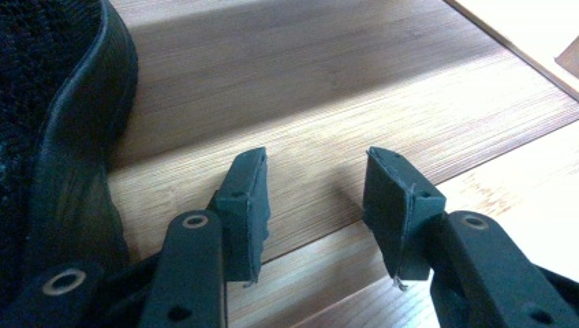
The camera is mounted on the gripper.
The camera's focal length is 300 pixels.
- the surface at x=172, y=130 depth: 13.2 cm.
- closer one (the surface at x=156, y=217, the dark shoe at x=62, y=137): The dark shoe at x=62, y=137.
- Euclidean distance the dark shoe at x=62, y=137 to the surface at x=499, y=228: 11.6 cm.
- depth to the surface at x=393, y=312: 9.7 cm.
